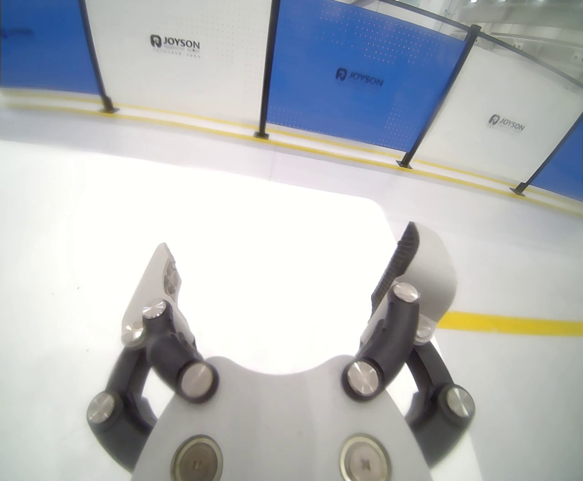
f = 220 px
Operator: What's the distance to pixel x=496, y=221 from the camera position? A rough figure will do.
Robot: ~1.8 m
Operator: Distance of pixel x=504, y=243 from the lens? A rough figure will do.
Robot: ~1.6 m
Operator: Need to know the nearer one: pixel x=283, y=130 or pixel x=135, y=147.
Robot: pixel x=135, y=147
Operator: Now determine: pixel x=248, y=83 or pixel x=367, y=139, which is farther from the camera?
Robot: pixel x=367, y=139
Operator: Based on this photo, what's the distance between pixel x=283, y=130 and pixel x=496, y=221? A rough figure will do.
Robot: ~2.1 m
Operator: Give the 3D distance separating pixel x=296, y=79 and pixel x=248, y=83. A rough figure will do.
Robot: ~0.4 m
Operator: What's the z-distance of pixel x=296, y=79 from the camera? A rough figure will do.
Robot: ~1.8 m
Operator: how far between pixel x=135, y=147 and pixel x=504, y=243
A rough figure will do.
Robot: ~2.9 m
